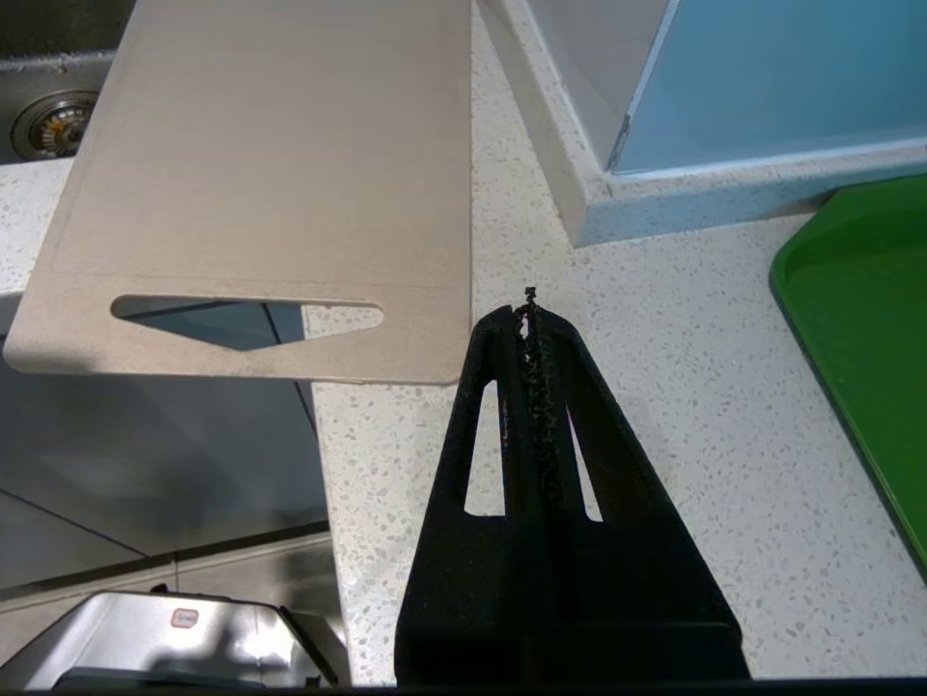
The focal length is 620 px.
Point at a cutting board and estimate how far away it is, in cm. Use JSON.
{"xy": [270, 180], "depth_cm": 40.5}
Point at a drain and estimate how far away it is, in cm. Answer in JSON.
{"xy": [51, 122], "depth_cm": 68.5}
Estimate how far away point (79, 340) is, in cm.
34.3
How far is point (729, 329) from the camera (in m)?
0.401
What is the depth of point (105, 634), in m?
0.727
